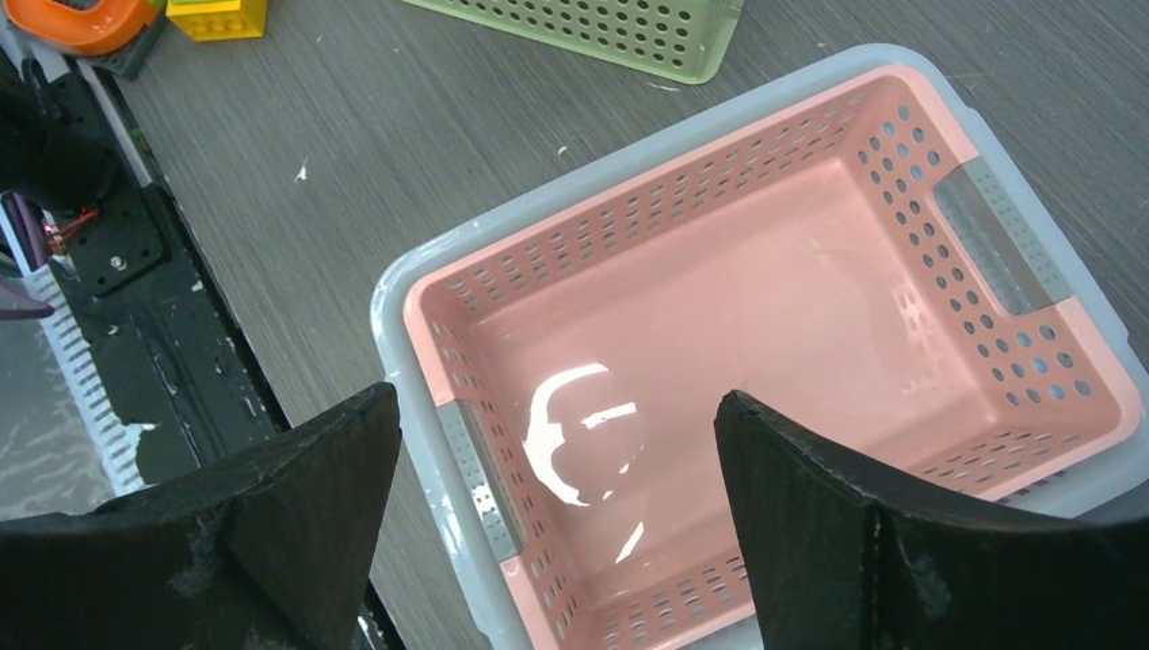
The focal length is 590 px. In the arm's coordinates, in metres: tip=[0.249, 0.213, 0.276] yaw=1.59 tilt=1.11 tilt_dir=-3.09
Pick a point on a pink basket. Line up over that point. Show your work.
Pink basket: at (763, 271)
Going straight down, the gripper lands at: (586, 445)
Error right in the picture ≈ 0.116 m
Error up in the picture ≈ 0.110 m
Picture right, in the arm's axes = (cos(yaw), sin(yaw)) = (cos(1.59), sin(1.59)) = (-0.019, 1.000)
Picture up, in the arm's axes = (-sin(yaw), cos(yaw)) = (-1.000, -0.019)
Move = error right * picture right + error up * picture up = 0.116 * (-0.019, 1.000) + 0.110 * (-1.000, -0.019) = (-0.112, 0.114) m
Goal = tip + move = (0.249, 0.213) + (-0.112, 0.114) = (0.137, 0.327) m
Distance to move = sqrt((-0.112)^2 + 0.114^2) = 0.160 m
Lined up to begin with (within 0.02 m)? 0.160 >= 0.02, so no
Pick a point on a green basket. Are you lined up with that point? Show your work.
Green basket: at (664, 37)
Going straight down, the gripper lands at: (586, 445)
Error right in the picture ≈ 0.058 m
Error up in the picture ≈ 0.281 m
Picture right, in the arm's axes = (cos(yaw), sin(yaw)) = (cos(1.59), sin(1.59)) = (-0.019, 1.000)
Picture up, in the arm's axes = (-sin(yaw), cos(yaw)) = (-1.000, -0.019)
Move = error right * picture right + error up * picture up = 0.058 * (-0.019, 1.000) + 0.281 * (-1.000, -0.019) = (-0.282, 0.053) m
Goal = tip + move = (0.249, 0.213) + (-0.282, 0.053) = (-0.033, 0.266) m
Distance to move = sqrt((-0.282)^2 + 0.053^2) = 0.287 m
Lined up (within 0.02 m)? 0.287 >= 0.02, so no
